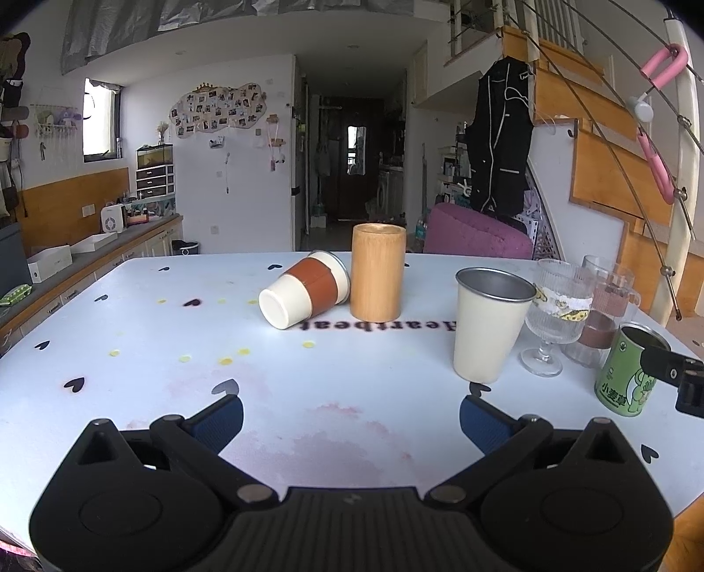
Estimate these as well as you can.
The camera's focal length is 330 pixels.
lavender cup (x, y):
lavender cup not found
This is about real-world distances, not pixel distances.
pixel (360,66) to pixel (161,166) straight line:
2104mm
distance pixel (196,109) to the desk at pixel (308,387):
3088mm
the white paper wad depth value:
not in this picture
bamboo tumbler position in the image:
(377,272)
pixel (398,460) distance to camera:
233mm
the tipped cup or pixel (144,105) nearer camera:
the tipped cup
